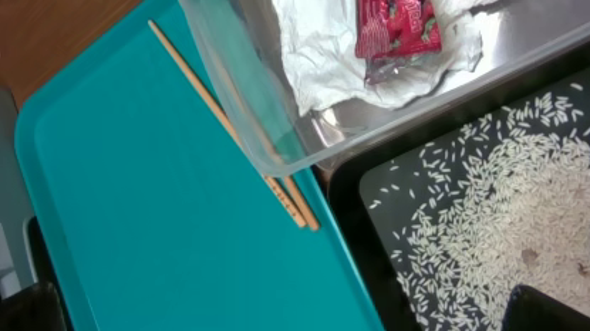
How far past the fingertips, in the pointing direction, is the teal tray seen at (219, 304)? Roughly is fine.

Approximately 23 cm.

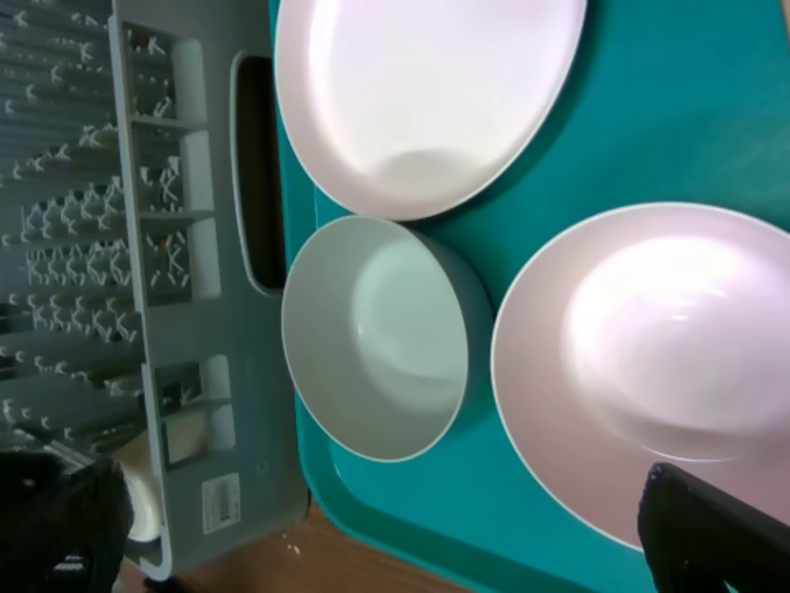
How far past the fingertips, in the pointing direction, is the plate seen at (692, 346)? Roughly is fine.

Approximately 11 cm.

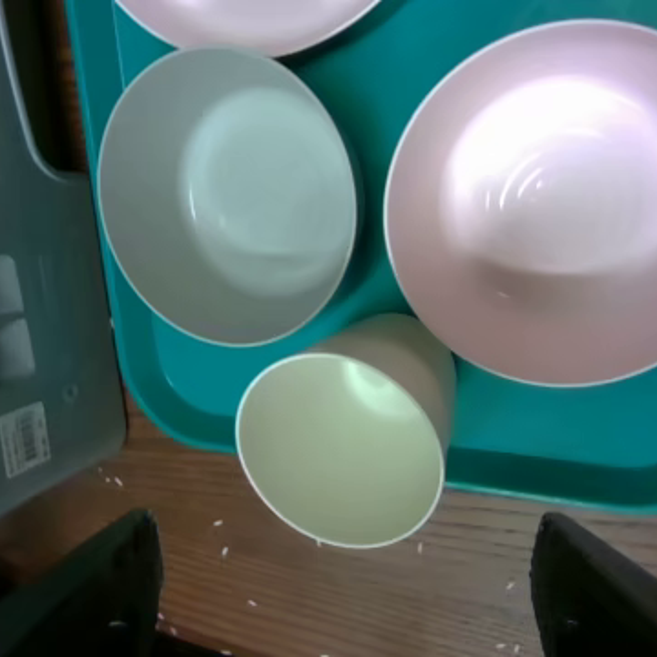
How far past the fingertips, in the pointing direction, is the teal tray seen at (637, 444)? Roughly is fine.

Approximately 14 cm.

